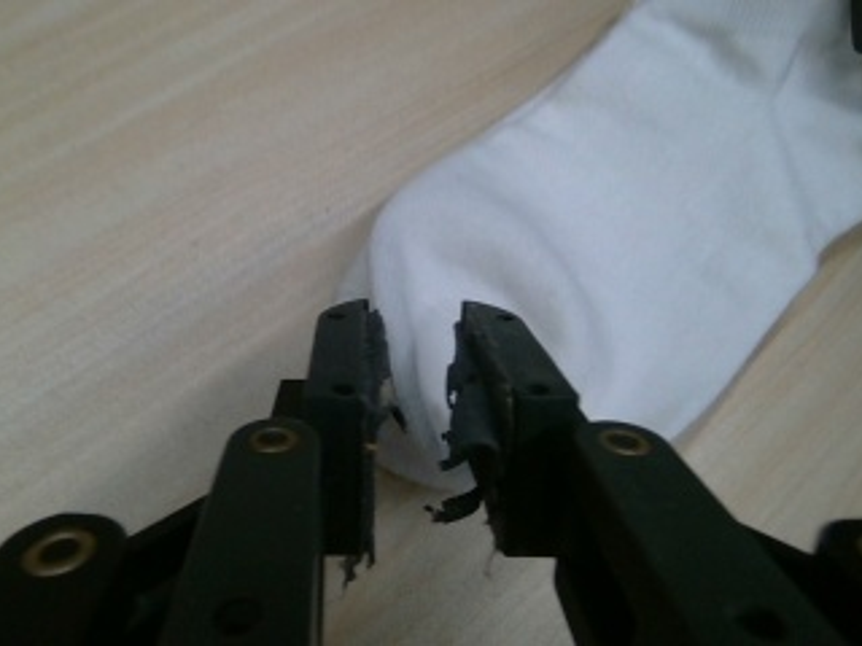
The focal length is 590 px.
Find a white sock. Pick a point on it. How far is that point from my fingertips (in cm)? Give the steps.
Where the fingertips would meet: pixel (416, 362), depth ≈ 11.4 cm
White sock: pixel (634, 216), depth ≈ 15.0 cm
Ahead = object depth − fingertip depth = 15.0 − 11.4 = 3.6 cm
Right of the fingertips ≈ 5.9 cm
Down from the fingertips ≈ -3.5 cm
Total distance = √(ahead² + right² + down²) = √(3.6² + 5.9² + (-3.5)²) = 7.7 cm
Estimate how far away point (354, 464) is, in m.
0.08
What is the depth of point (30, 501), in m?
0.11
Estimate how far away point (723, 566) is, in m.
0.05
